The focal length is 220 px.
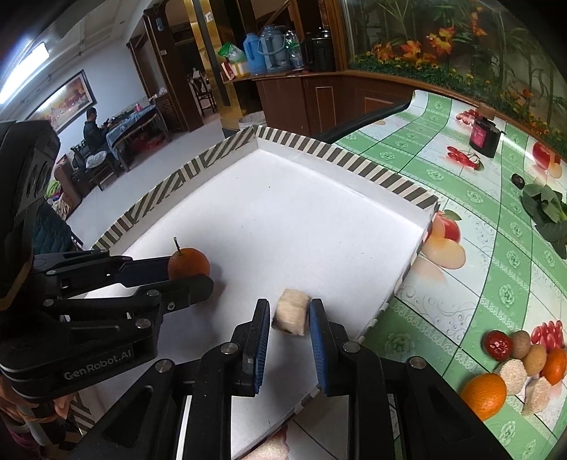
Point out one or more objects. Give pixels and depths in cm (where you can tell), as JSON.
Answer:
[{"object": "tray", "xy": [336, 151], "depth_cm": 19.0}, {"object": "small dark fruit", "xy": [517, 181]}, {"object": "beige rough chunk", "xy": [292, 311], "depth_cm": 11.9}]

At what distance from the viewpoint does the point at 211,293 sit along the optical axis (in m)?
0.145

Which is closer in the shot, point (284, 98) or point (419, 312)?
point (419, 312)

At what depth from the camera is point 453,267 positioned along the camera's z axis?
0.142 metres

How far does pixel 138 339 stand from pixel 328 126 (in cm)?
149.6

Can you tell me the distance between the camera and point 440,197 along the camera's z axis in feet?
0.619

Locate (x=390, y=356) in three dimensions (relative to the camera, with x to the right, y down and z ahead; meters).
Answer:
(0.067, 0.067, 0.117)

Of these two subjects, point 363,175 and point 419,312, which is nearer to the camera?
point 419,312

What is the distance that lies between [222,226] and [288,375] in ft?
0.456

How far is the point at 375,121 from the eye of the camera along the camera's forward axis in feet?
1.044

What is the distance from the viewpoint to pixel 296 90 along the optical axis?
1.061 meters

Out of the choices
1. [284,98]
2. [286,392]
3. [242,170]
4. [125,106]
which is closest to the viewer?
[286,392]

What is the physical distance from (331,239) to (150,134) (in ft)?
13.236

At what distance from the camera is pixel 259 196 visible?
0.697 feet

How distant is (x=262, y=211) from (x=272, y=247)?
0.143ft

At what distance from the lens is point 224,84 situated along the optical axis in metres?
1.487

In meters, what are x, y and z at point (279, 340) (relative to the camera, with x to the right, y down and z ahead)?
(-0.004, 0.057, 0.132)

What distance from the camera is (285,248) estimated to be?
0.173 meters
